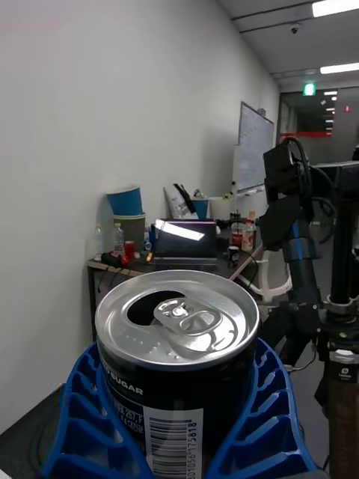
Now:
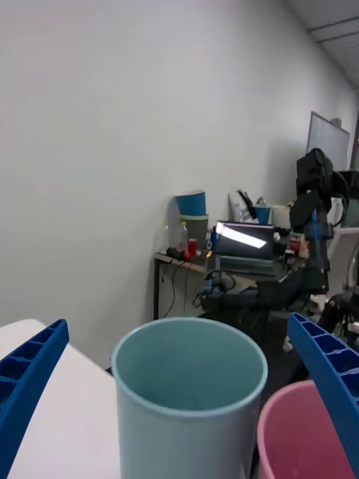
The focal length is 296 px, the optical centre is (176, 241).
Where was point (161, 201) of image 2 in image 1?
[91, 201]
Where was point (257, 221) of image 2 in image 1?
[196, 215]
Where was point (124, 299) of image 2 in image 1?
[55, 318]
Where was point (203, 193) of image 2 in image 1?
[137, 189]
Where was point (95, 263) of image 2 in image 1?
[13, 283]
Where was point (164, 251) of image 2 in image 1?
[99, 258]
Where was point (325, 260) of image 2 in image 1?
[316, 290]
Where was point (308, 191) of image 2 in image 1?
[280, 195]
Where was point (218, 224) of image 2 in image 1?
[157, 223]
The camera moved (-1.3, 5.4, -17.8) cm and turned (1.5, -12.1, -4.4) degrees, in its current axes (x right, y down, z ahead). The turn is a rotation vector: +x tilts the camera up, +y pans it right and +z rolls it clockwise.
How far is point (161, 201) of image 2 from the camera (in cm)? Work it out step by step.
Same point in image 1: (91, 201)
Lens distortion: small
Corrected for the turn = (91, 201) rotated by (-1.5, 12.1, 4.4) degrees = (159, 206)
Disparity in y = 206 - 201 = 5 px, too small to triangulate
Estimated depth: about 188.4 cm
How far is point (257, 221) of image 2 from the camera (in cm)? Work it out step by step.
Same point in image 1: (196, 215)
Lens distortion: small
Corrected for the turn = (196, 215) rotated by (-1.5, 12.1, 4.4) degrees = (262, 226)
Disparity in x = 262 - 257 = 5 px, too small to triangulate
Estimated depth: about 262.5 cm
